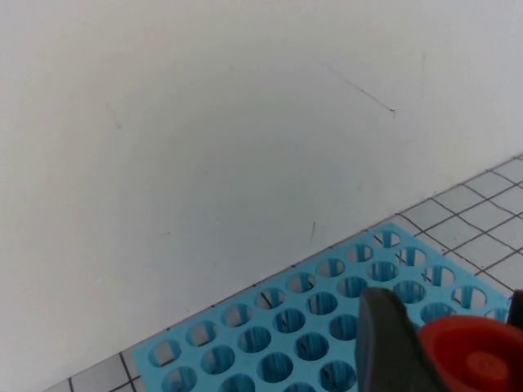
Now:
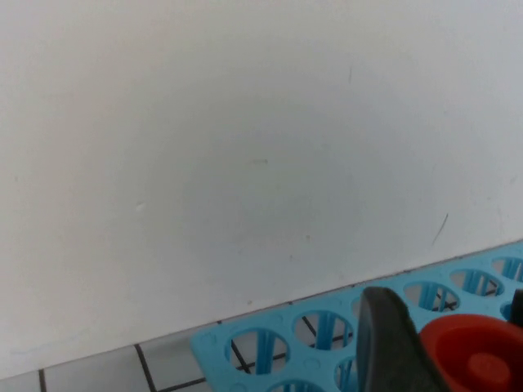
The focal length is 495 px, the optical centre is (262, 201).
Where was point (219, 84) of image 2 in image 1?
[122, 203]
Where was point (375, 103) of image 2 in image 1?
[230, 180]
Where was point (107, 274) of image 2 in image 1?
[89, 317]
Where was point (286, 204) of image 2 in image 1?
[191, 250]
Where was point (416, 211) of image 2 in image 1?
[287, 228]
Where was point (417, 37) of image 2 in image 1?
[245, 137]
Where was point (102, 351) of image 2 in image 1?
[100, 358]
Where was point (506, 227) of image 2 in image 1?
[364, 218]
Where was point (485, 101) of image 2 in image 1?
[311, 154]
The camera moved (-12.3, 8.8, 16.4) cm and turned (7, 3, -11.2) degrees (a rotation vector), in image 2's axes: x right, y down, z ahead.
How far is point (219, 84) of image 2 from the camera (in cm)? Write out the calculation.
Same point in image 1: (122, 203)
Lens distortion: small
Corrected for the turn = (122, 203) rotated by (-7, -3, 11.2) degrees = (89, 233)
Shift in y = 233 - 84 = 149 px
Pixels from centre = 233 - 201 = 32 px
Depth = (focal length · move down - pixels from centre · move ahead) / shift = (495 · 8.8 - 32 · 16.4) / 149 = (4356 - 524.8) / 149 = 3831.2 / 149 = 25.7 cm
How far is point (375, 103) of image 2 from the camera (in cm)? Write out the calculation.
Same point in image 1: (230, 180)
Lens distortion: small
Corrected for the turn = (230, 180) rotated by (-7, -3, 11.2) degrees = (203, 232)
Shift in x = 203 - 375 = -172 px
Pixels from centre = 203 - 262 = -59 px
Depth = (focal length · move right - pixels from centre · move ahead) / shift = (495 · (-12.3) - (-59) · 16.4) / (-172) = (-6088.5 - (-967.6)) / (-172) = -5120.9 / (-172) = 29.8 cm
